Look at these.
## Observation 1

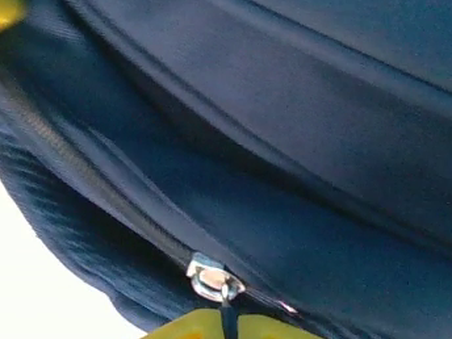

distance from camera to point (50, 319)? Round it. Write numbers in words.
Twenty-one centimetres
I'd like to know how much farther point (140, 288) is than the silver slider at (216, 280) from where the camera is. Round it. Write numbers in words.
Three centimetres
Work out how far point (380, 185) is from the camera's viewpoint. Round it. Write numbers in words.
Thirteen centimetres
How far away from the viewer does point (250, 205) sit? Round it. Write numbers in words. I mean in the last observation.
Fourteen centimetres
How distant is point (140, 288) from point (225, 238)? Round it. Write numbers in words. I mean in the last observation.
Four centimetres
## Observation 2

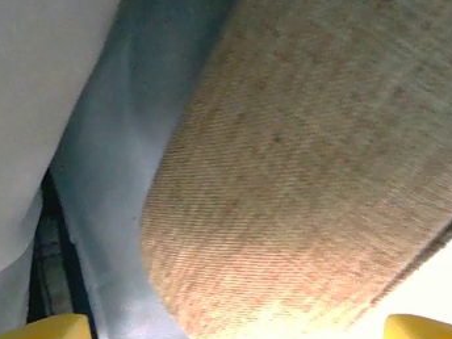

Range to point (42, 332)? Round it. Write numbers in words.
Eight centimetres
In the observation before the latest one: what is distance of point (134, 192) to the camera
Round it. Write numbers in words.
Fourteen centimetres
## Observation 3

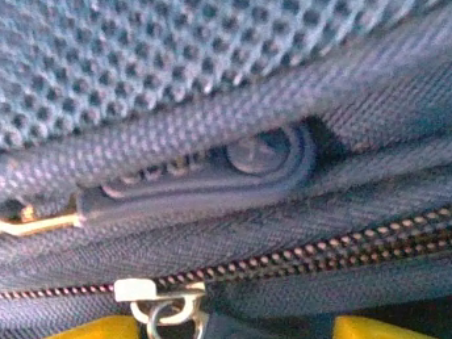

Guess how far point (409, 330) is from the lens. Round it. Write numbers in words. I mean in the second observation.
Eight centimetres
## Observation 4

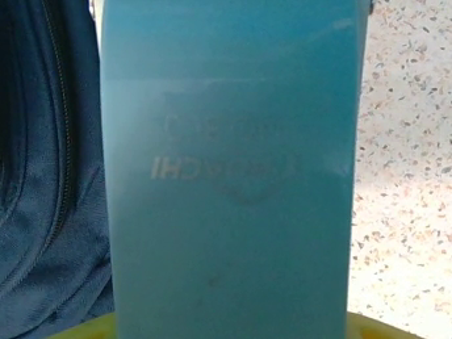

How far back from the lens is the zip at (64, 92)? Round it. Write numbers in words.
Twenty-one centimetres
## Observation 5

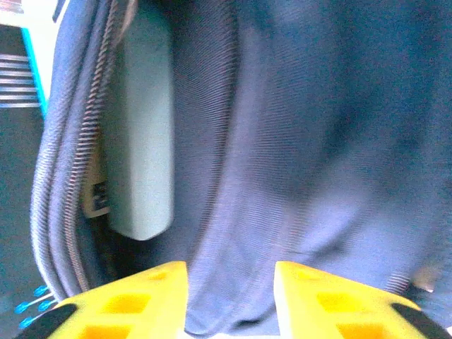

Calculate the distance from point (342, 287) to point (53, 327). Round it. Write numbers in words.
Seven centimetres
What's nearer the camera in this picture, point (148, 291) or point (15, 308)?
Point (148, 291)
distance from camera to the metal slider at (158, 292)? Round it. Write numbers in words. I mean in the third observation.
Nine centimetres
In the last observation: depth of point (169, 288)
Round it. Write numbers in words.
Seven centimetres
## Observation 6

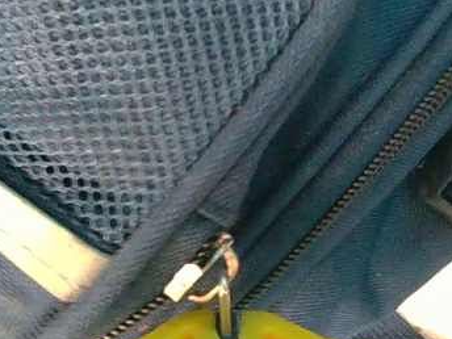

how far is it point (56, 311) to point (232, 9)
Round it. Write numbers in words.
Six centimetres
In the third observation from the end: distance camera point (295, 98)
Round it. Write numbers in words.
Six centimetres
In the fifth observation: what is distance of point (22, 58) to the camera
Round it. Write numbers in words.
Sixty-five centimetres
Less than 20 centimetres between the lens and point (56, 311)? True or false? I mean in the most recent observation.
True
